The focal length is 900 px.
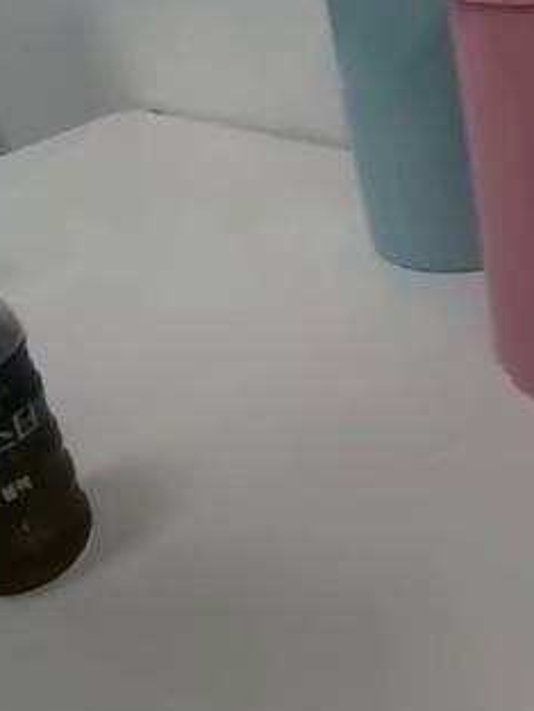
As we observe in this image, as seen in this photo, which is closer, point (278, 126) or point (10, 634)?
point (10, 634)

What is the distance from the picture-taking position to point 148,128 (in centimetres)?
110.7

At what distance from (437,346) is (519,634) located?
0.732 feet

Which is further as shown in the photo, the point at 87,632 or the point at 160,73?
the point at 160,73

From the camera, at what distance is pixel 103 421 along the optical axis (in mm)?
565

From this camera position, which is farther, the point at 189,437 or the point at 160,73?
the point at 160,73

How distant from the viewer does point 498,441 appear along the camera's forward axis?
474 millimetres

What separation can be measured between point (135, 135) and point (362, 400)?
0.671m

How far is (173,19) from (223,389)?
632 millimetres

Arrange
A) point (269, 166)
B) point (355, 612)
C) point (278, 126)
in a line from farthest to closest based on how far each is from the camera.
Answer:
point (278, 126) → point (269, 166) → point (355, 612)

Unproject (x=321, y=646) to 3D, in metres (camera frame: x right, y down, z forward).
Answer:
(0.023, 0.120, 0.388)

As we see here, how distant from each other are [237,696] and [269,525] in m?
0.096

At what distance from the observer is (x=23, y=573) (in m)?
0.438

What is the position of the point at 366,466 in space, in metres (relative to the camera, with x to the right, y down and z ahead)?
(0.053, 0.057, 0.479)

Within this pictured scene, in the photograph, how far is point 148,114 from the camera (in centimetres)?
116.3

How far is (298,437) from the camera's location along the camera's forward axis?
0.512 meters

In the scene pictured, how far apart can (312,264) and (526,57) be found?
32.2 centimetres

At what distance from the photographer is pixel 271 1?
0.876 metres

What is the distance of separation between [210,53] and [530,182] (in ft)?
2.211

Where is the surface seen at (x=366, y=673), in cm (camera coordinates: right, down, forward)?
(4.0, 12.6, 37.3)

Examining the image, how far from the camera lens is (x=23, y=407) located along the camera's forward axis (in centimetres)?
41.0

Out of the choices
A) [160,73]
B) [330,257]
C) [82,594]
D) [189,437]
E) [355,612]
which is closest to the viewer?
[355,612]

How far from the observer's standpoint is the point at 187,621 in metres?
0.415
